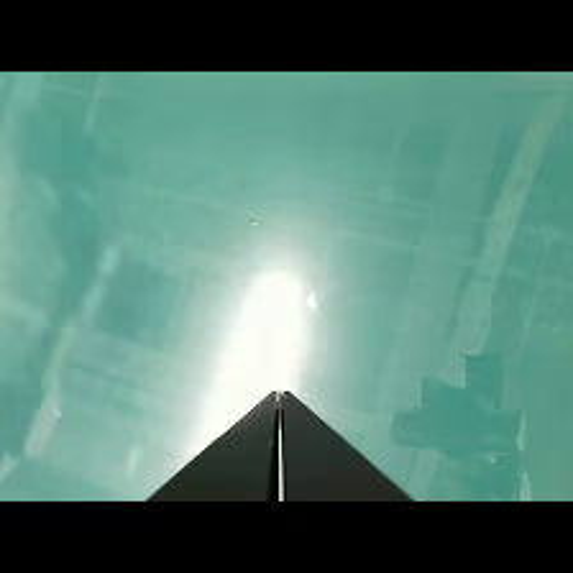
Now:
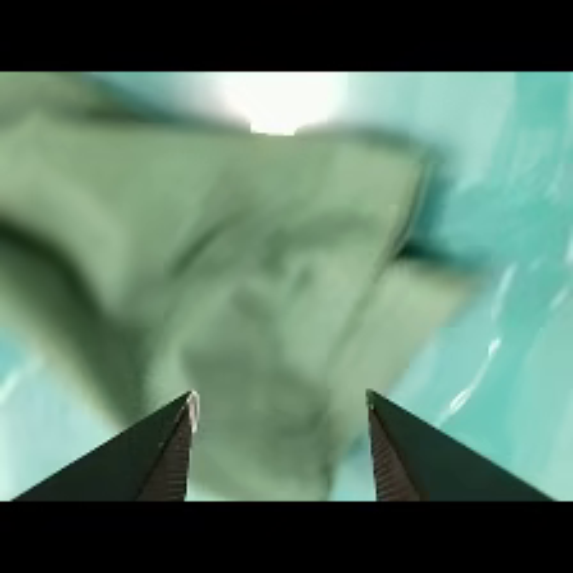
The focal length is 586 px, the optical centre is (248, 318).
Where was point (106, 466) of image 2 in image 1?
on the gripper
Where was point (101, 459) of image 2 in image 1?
on the gripper
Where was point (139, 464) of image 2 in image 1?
on the gripper
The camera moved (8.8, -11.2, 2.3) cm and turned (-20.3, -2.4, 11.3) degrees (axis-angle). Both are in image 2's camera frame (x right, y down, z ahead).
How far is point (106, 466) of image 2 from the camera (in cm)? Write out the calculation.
Same point in image 1: it moves with the camera, so can't triangulate
Estimated depth ≈ 11.9 cm
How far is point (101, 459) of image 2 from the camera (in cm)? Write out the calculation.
Same point in image 1: it moves with the camera, so can't triangulate
Estimated depth ≈ 12.3 cm
